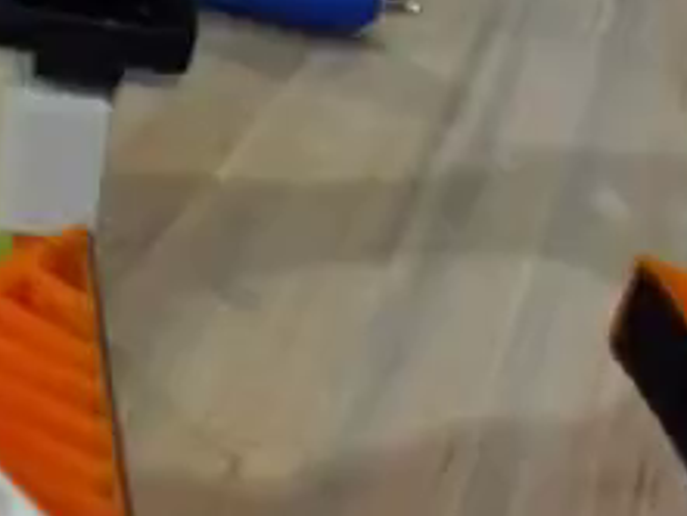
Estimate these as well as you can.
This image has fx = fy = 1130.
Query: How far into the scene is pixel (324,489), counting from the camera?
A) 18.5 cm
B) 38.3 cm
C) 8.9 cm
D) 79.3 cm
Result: B
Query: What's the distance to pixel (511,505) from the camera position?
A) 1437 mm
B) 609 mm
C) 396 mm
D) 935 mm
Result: C
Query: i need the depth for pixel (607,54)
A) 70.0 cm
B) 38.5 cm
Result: A
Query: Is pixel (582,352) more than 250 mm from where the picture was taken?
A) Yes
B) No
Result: A
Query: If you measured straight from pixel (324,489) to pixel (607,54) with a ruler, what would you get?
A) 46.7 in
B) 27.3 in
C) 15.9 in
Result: C
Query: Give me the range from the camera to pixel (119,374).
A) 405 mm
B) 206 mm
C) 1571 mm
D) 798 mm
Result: A
